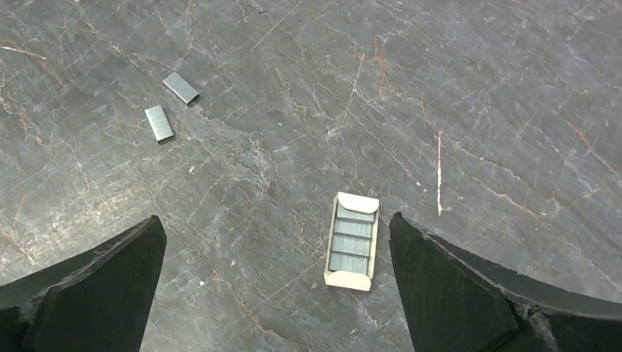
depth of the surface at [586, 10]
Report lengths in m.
Approx. 0.399 m

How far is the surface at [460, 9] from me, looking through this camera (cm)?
Approx. 37.1 cm

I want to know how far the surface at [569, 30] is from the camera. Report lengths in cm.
Approx. 38.8 cm

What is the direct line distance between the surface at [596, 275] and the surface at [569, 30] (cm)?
Approx. 22.3 cm

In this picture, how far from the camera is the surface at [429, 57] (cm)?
Approx. 34.9 cm

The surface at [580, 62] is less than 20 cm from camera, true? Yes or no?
No

